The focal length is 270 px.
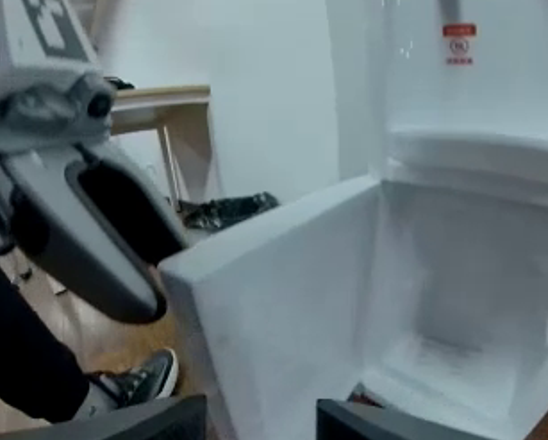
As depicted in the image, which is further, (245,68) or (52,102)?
(245,68)

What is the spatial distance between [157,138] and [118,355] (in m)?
1.880

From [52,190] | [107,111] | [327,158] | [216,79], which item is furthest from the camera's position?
[216,79]

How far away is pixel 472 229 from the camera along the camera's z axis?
275mm

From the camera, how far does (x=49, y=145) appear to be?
111mm

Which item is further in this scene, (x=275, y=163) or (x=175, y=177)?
(x=175, y=177)

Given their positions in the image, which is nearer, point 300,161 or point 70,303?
point 300,161

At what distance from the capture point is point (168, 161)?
81.04 inches

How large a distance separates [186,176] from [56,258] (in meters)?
1.932

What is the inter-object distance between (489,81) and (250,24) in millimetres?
649

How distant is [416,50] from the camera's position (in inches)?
10.00

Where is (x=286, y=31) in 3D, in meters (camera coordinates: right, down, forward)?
(0.030, -0.441, 0.582)

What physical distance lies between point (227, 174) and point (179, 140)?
1.098 meters

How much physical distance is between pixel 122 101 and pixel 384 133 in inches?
44.64

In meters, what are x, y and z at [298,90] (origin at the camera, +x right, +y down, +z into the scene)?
(0.057, -0.298, 0.604)

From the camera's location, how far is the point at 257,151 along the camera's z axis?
2.560 ft

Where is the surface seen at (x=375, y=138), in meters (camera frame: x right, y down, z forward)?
(0.114, -0.094, 0.295)

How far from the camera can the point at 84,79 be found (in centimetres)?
12.2

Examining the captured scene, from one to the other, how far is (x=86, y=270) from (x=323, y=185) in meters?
0.568

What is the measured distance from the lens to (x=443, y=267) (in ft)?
1.035

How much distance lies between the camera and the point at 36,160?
0.319 ft

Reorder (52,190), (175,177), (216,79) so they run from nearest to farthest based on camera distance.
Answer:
(52,190)
(216,79)
(175,177)

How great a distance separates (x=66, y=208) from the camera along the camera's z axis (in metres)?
0.096
